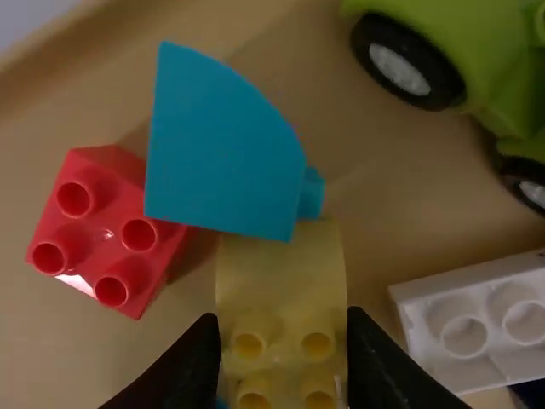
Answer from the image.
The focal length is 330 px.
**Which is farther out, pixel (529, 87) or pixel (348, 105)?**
pixel (348, 105)

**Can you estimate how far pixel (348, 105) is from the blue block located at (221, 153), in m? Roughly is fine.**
0.04

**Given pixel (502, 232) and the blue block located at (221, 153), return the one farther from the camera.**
pixel (502, 232)

